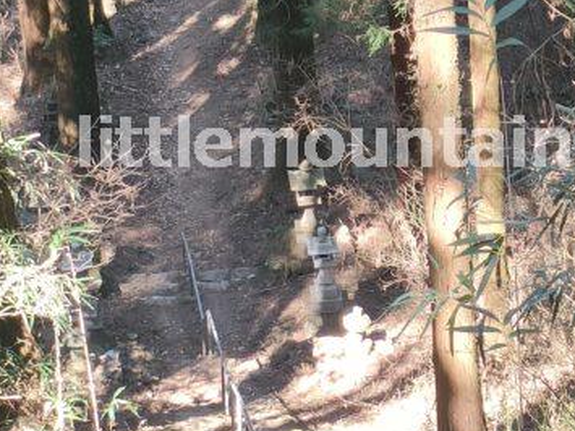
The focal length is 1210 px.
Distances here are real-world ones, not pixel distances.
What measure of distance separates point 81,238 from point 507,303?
364 cm

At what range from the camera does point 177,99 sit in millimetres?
21524

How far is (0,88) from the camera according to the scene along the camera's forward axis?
880 inches

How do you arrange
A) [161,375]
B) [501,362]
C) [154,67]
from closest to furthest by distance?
[501,362]
[161,375]
[154,67]

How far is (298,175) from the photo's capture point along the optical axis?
1609 centimetres

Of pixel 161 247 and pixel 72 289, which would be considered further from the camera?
pixel 161 247

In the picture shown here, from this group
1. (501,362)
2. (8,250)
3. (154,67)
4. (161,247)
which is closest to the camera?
(8,250)

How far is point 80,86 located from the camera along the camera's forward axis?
17151 millimetres

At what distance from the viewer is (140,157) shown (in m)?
20.3

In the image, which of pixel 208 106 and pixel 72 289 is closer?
pixel 72 289

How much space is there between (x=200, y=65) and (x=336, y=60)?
2.83 m

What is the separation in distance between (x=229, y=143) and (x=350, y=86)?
7.78 ft

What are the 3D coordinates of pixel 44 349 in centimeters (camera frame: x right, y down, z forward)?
(-246, 137, 1320)

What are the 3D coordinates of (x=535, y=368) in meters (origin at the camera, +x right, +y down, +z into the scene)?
(1.91, 1.19, 9.30)

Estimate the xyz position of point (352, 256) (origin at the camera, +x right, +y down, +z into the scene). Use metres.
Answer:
(0.90, 0.57, 16.88)

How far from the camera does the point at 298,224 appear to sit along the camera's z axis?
1691 cm

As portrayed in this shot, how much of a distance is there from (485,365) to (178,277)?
294 inches

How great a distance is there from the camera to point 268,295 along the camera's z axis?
16970mm

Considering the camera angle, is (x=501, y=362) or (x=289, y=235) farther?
(x=289, y=235)

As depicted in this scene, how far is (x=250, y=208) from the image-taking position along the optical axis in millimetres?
18938

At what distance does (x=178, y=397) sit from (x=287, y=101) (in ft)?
15.6

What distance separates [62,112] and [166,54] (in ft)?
19.1

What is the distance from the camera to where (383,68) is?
66.2ft
